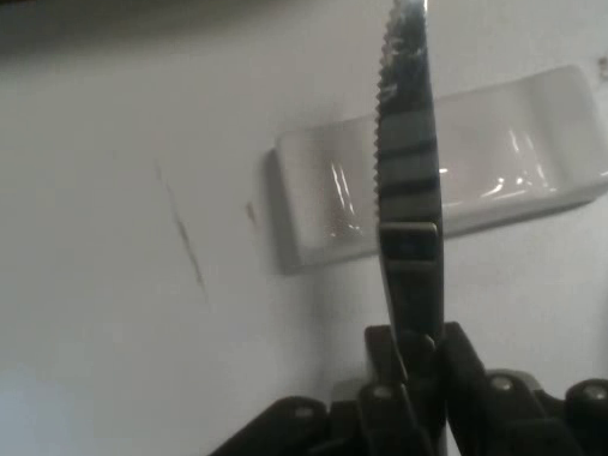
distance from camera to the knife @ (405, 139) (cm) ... 16.4
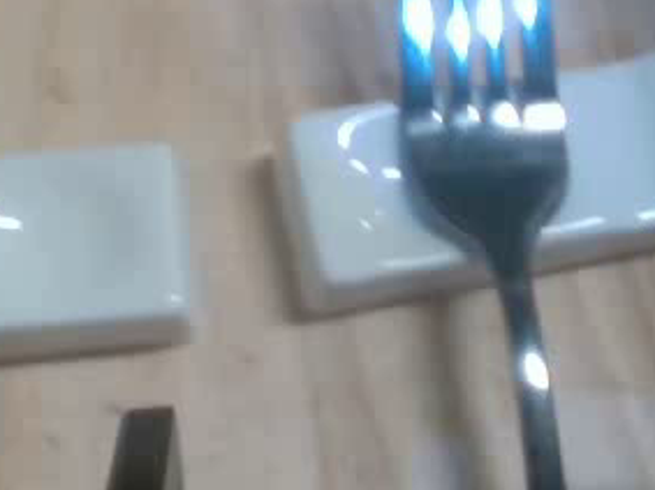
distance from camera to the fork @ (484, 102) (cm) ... 23.5
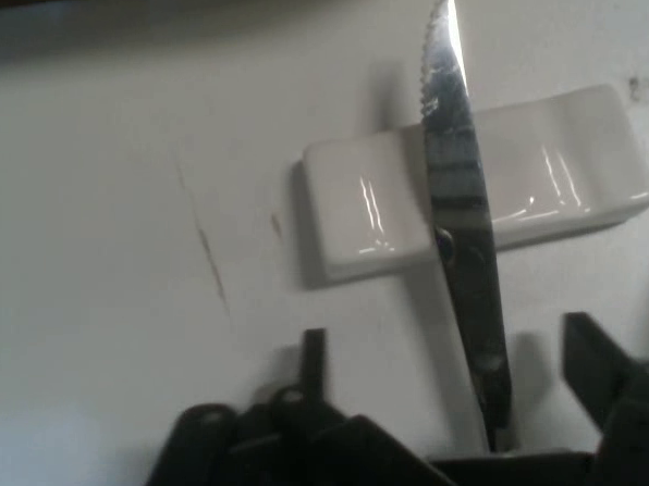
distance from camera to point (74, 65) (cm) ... 22.6
